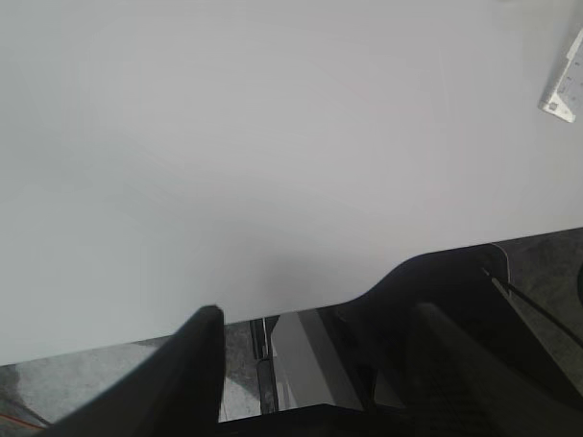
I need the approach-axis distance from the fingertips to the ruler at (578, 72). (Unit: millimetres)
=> The ruler at (578, 72) is 242 millimetres ahead.
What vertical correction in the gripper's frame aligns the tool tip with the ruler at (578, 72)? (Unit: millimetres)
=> It's 47 millimetres up in the gripper's frame.
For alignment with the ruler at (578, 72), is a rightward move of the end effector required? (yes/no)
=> yes
